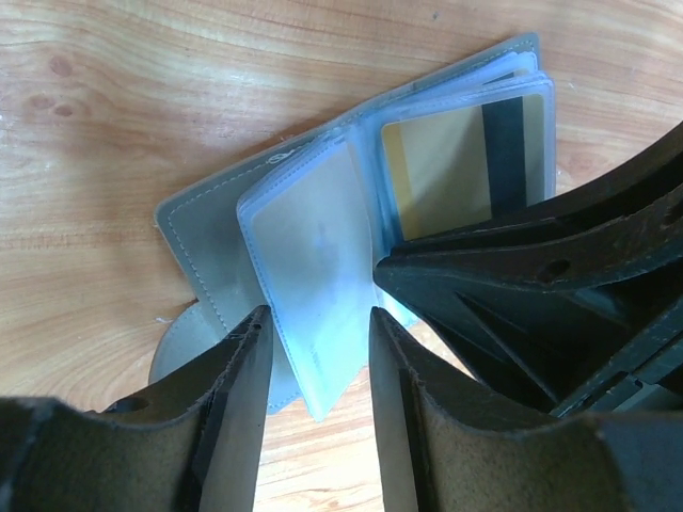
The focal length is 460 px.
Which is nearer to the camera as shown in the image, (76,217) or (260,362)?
(260,362)

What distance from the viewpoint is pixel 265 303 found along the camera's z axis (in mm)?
173

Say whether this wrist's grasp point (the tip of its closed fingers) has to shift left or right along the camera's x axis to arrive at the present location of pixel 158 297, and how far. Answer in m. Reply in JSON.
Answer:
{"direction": "left", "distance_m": 0.056}

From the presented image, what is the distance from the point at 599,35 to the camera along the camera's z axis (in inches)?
8.16

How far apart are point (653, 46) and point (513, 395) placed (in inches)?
7.42

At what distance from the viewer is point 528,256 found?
0.427ft

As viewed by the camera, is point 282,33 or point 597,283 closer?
point 597,283

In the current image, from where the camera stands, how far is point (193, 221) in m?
0.150

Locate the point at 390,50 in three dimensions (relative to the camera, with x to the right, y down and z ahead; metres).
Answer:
(0.017, -0.072, 0.163)

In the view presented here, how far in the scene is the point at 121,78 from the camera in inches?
4.99

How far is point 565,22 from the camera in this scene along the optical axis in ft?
0.640

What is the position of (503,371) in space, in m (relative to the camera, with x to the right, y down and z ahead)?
(0.055, 0.039, 0.158)

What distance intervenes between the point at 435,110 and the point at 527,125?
0.103 feet

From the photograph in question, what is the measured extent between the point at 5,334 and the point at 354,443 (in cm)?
16.4

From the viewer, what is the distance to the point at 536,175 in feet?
0.556

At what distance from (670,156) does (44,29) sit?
0.530 feet

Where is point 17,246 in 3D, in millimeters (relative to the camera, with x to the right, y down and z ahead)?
(-94, -3, 130)

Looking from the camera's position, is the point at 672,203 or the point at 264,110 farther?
the point at 264,110

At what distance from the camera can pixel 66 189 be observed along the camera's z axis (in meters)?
0.131

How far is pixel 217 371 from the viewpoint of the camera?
89 mm

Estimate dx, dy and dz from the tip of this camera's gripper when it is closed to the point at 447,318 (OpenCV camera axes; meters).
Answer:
(0.044, 0.003, 0.015)

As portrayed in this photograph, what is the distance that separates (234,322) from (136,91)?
8.5 centimetres

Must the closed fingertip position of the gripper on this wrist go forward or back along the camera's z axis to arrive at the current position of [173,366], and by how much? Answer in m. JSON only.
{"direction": "forward", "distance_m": 0.019}

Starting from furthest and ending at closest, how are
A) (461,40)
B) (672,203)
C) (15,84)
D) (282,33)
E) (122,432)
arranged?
1. (461,40)
2. (282,33)
3. (15,84)
4. (672,203)
5. (122,432)

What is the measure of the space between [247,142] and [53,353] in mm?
94

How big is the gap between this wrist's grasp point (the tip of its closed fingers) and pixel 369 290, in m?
0.042

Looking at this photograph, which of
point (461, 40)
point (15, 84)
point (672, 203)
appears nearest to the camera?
point (672, 203)
